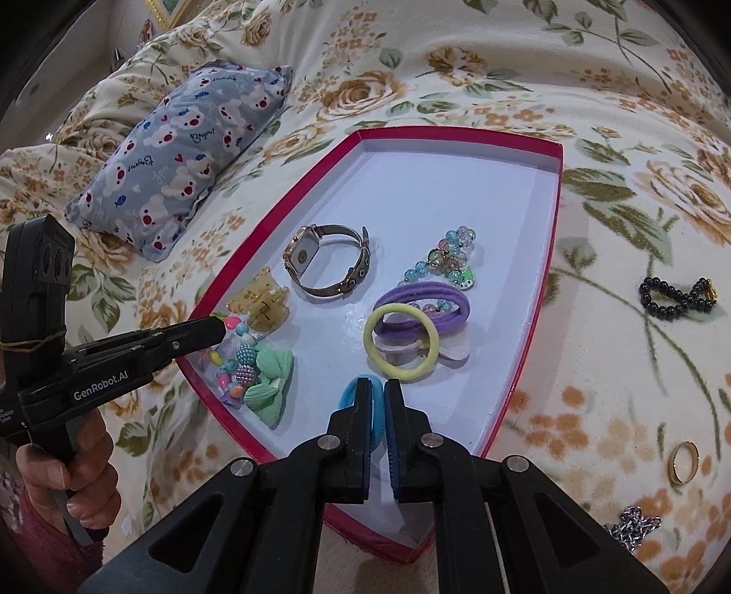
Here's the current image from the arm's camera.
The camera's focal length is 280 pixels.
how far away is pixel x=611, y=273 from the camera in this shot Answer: 13 cm
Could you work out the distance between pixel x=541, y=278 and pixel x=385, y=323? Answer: 9 cm
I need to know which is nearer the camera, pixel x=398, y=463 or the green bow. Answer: pixel x=398, y=463
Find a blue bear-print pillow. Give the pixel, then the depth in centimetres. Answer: x=183, y=151, 40 cm
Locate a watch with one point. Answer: x=327, y=261
